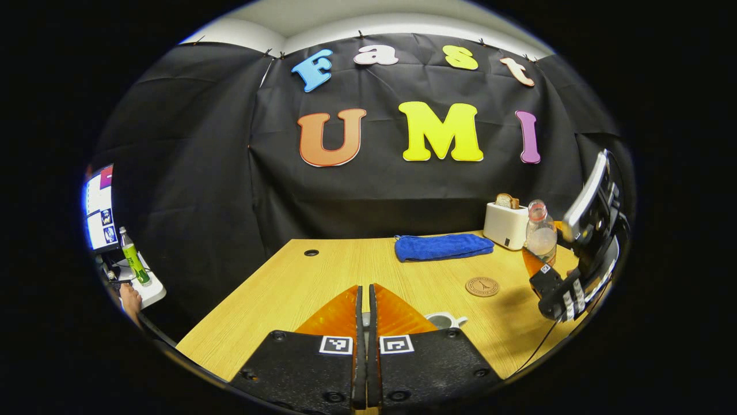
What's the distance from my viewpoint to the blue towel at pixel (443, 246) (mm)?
549 millimetres
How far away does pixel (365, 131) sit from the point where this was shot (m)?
0.676 metres
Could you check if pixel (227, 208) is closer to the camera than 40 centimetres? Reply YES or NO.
NO
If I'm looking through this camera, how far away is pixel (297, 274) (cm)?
45.0 centimetres
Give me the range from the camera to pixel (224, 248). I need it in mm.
581 millimetres
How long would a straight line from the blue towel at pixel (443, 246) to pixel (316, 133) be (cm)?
69.6 centimetres
